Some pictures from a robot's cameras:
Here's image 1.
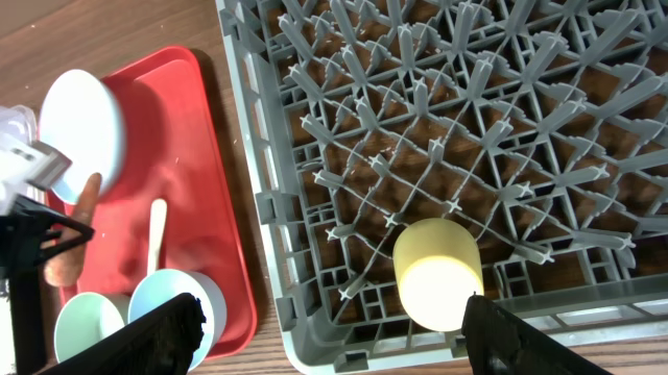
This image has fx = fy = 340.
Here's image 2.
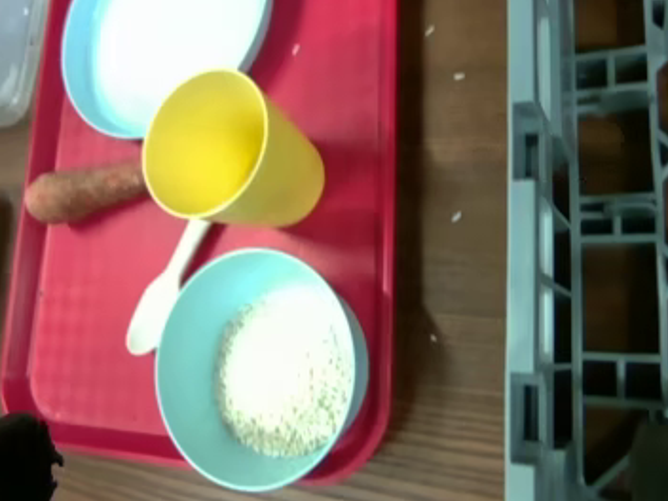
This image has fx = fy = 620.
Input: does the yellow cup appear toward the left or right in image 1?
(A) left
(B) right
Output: B
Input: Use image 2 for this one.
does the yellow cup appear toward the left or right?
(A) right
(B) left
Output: B
